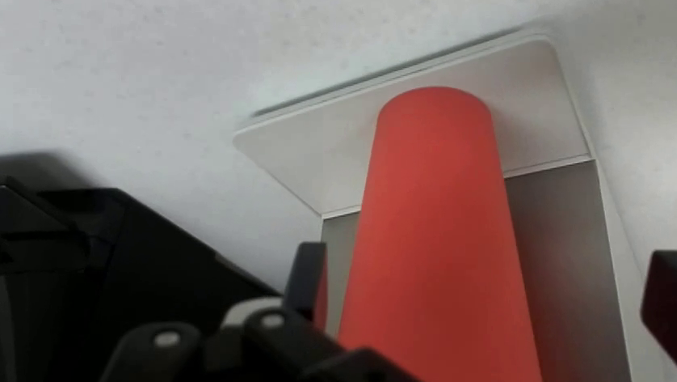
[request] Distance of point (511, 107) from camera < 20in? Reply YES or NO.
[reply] YES
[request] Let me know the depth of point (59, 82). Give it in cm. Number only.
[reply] 34.6
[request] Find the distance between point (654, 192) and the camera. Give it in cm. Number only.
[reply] 37.4
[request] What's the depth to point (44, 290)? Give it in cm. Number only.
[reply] 40.7
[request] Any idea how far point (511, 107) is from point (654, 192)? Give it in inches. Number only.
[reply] 6.0
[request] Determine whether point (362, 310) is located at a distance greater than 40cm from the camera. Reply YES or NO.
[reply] NO
